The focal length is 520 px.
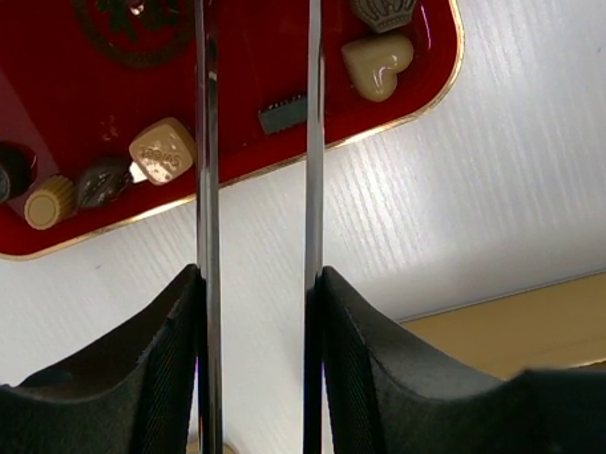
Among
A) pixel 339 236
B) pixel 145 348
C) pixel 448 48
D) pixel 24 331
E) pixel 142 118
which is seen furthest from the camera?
pixel 24 331

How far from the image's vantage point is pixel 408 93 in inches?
8.57

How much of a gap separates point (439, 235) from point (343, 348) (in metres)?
0.171

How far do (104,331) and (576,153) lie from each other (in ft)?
0.826

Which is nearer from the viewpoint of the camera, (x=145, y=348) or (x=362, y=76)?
(x=145, y=348)

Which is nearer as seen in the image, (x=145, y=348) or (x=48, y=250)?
(x=145, y=348)

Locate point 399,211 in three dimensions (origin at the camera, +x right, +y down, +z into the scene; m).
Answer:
(0.045, -0.007, 0.251)

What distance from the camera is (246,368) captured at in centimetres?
28.9

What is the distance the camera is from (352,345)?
92 mm

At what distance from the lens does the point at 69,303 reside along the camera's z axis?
274 millimetres

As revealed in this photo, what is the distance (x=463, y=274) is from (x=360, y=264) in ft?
0.167

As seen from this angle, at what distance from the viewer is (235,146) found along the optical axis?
9.33 inches

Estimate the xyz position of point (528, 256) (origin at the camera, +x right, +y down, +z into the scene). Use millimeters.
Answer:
(109, 14, 260)

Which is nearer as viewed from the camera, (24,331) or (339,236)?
(339,236)

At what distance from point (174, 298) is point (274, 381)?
0.633 ft

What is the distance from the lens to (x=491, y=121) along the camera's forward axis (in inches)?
9.20

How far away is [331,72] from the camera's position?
8.79 inches

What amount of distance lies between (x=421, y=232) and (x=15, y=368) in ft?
0.786

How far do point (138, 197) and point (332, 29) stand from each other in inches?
4.47

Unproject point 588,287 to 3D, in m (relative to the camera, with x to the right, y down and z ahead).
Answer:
(0.136, 0.029, 0.257)

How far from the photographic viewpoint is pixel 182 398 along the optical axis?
9.9cm

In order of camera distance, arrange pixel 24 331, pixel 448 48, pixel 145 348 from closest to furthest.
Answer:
1. pixel 145 348
2. pixel 448 48
3. pixel 24 331

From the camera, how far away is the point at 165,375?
83 millimetres
